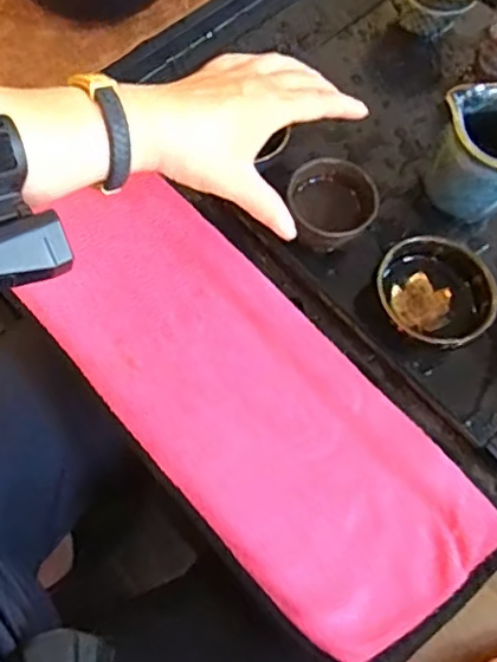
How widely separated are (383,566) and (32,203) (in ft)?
0.946

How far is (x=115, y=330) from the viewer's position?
44.0cm

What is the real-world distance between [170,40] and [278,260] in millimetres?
212

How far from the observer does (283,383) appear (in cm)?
44.0

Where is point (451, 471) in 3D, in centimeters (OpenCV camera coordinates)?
(11.9, 8.3, 43.4)

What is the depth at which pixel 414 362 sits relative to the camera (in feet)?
1.652

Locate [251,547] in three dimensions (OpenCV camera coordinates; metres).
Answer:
(-0.001, 0.128, 0.411)

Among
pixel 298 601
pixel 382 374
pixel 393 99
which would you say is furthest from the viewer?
pixel 393 99

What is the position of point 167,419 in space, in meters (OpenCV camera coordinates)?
(-0.053, 0.055, 0.426)

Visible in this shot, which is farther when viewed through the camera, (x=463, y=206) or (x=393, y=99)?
(x=393, y=99)

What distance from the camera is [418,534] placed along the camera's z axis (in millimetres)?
422

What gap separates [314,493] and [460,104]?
0.271m

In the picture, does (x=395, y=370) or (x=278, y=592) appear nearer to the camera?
(x=278, y=592)

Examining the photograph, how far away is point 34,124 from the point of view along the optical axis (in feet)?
1.097

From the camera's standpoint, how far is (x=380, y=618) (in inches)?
15.92

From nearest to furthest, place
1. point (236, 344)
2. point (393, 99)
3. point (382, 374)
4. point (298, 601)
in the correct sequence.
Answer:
point (298, 601), point (236, 344), point (382, 374), point (393, 99)

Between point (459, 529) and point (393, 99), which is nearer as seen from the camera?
point (459, 529)

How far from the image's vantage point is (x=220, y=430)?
427 mm

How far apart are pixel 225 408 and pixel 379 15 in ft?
1.220

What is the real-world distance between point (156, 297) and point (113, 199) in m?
0.080

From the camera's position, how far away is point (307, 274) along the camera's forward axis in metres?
0.503

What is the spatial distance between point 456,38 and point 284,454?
1.261 ft

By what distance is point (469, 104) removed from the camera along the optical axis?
463 mm
